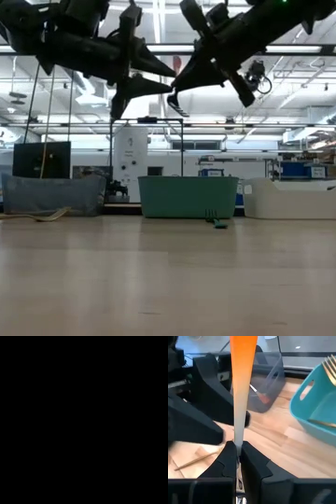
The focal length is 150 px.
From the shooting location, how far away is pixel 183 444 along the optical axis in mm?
467

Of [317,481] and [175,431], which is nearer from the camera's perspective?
[317,481]

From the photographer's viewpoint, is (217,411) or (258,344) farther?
(258,344)

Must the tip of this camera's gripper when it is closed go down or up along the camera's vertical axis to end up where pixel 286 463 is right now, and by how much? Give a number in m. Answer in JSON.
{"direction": "down", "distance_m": 0.065}

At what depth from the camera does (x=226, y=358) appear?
18.6 cm

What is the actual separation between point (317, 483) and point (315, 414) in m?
0.32

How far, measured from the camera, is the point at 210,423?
95 mm

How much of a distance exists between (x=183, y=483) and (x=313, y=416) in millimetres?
337

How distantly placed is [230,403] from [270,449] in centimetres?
24.1

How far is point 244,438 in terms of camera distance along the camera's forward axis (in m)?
0.38

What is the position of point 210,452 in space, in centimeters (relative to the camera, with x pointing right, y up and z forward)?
(-11.3, -9.0, 40.0)

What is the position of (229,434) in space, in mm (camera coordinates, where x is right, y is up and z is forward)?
(-63, -39, 411)

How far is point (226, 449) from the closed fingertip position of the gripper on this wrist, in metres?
0.02

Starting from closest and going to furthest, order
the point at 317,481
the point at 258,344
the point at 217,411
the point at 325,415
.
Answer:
the point at 317,481 → the point at 217,411 → the point at 325,415 → the point at 258,344

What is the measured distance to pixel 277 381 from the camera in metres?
0.40

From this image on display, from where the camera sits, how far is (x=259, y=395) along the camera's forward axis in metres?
0.36

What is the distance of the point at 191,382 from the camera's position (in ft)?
0.46

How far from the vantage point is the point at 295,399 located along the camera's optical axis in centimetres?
29.2

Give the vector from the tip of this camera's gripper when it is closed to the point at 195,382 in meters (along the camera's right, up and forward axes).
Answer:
(-0.044, 0.054, 0.028)

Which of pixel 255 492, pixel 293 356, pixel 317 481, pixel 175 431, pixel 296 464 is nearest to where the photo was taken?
pixel 317 481

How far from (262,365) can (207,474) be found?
43.1 centimetres

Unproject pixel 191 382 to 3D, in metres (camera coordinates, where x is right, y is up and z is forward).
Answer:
(-0.059, 0.037, 0.141)

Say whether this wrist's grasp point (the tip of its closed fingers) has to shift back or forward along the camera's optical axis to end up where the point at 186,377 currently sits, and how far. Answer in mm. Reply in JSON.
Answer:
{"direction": "forward", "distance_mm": 36}

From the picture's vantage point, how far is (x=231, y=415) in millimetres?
121

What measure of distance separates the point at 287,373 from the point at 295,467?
248 millimetres

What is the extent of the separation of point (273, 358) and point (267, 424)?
17.0 centimetres

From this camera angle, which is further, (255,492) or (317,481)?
(255,492)
